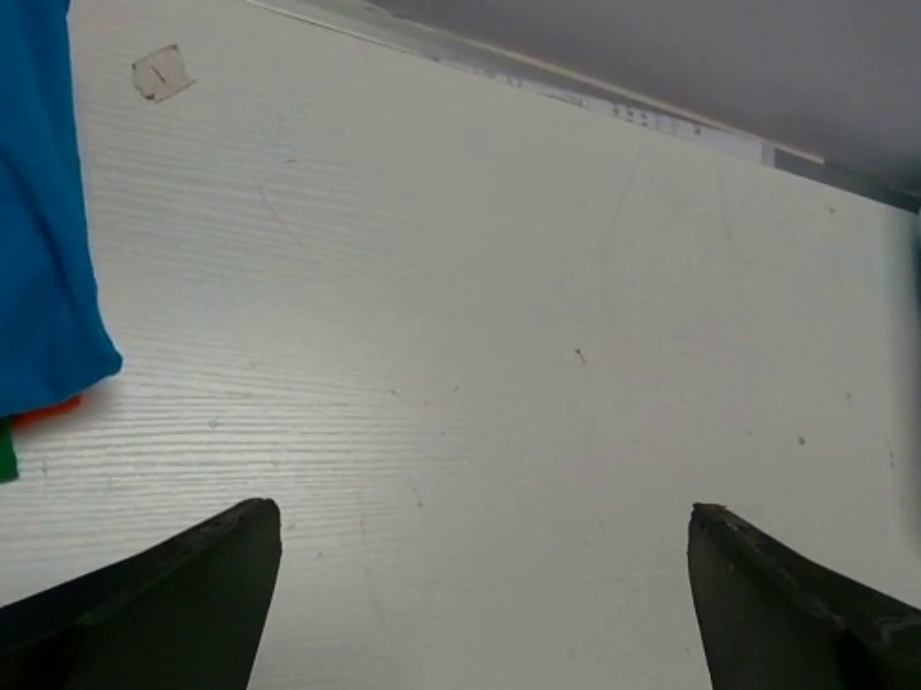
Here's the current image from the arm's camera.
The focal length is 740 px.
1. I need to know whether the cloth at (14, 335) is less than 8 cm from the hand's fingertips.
No
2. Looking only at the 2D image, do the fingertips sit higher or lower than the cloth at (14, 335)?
Lower
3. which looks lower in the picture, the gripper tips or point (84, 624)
Point (84, 624)
